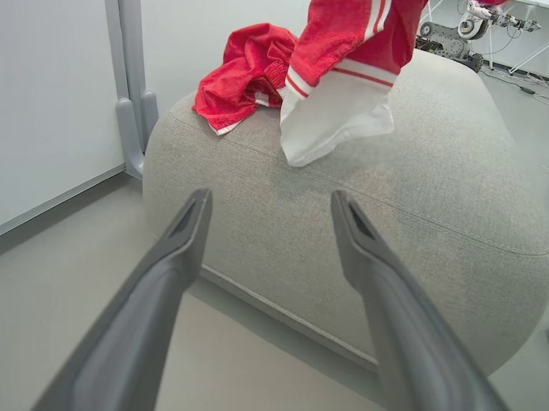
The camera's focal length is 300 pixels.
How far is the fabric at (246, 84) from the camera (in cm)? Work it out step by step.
True size ≈ 15.9 cm
Edges: (216, 132), (282, 28)
Size in the image = √((282 − 216)² + (132 − 28)²) = 123 px
Distance = focal length × true size / size in the image = 300 × 15.9 / 123 = 38.8 cm
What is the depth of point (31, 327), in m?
0.448
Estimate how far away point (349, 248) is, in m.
0.086
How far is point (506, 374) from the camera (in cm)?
50.4
